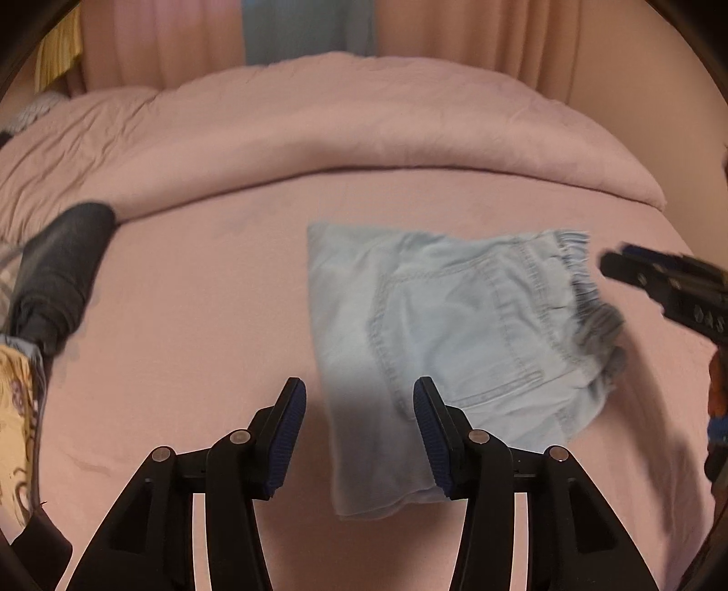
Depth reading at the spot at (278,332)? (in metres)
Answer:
0.222 m.
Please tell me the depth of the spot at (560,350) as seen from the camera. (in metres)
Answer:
0.184 m.
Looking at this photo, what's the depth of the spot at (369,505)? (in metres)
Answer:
0.139 m.
